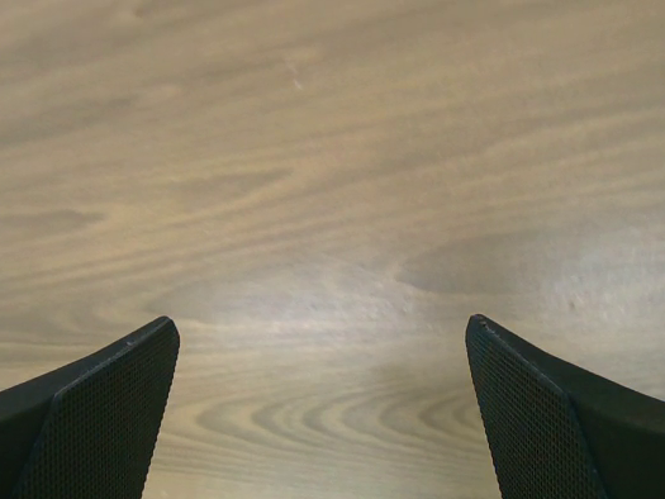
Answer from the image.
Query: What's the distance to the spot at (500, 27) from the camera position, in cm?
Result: 26
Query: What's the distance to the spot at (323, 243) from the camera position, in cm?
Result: 27
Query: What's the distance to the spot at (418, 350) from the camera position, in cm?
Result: 24
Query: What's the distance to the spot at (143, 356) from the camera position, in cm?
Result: 12
